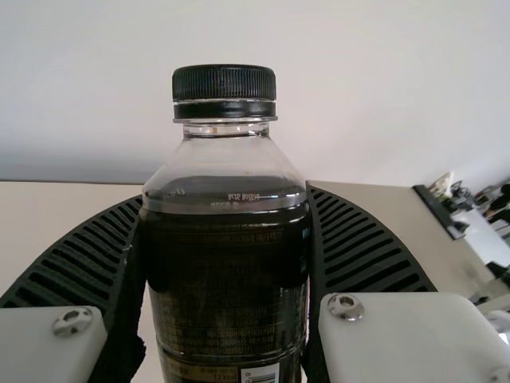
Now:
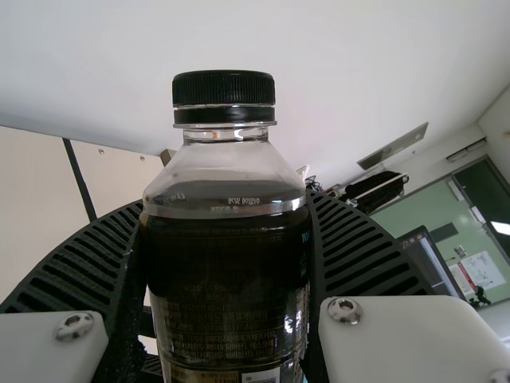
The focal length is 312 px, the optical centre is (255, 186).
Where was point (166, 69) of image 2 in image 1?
[314, 115]
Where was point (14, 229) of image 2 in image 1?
hidden
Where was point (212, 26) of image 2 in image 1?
[357, 67]
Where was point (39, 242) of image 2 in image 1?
hidden
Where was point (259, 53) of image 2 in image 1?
[405, 79]
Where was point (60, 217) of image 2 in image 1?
hidden
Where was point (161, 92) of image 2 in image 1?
[309, 136]
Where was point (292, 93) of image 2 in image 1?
[442, 108]
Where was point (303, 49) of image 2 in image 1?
[454, 61]
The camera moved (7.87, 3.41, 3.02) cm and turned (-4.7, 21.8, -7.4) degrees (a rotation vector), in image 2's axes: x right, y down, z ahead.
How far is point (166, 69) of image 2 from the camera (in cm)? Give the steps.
In image 1: (314, 115)
Lens distortion: small
With the camera's turn undone = (314, 115) rotated by (4.7, -21.8, 7.4) degrees = (205, 88)
Parallax in x = 205 - 166 = 39 px
Pixels from centre = 205 - 255 = -50 px
Depth = (focal length * move right - pixels from centre * move ahead) / parallax = (312 * 7.87 - (-50) * 3.02) / 39 = (2455.44 - (-151)) / 39 = 2606.44 / 39 = 66.8 cm
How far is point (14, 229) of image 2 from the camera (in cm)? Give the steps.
In image 1: hidden, so can't triangulate
Depth by eye: about 51.3 cm
